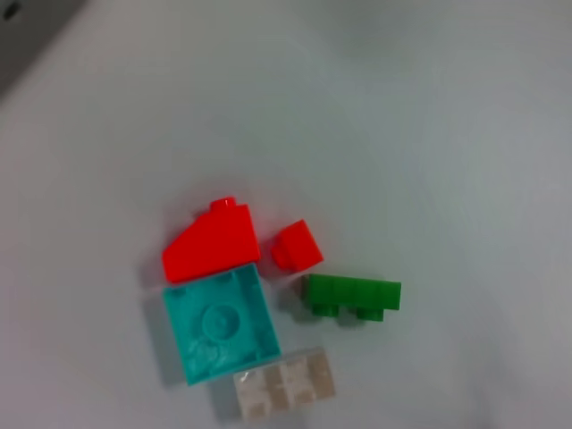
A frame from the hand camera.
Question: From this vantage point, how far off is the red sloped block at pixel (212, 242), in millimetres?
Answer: Approximately 181 mm.

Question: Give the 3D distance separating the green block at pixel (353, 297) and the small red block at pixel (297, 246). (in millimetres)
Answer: approx 26 mm

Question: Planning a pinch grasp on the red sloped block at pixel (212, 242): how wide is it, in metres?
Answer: About 0.020 m.

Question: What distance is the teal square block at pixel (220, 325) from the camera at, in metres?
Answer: Close to 0.182 m.

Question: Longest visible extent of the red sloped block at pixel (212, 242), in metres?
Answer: Around 0.031 m, longest side.

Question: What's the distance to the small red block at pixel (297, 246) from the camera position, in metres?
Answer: About 0.184 m from the camera.

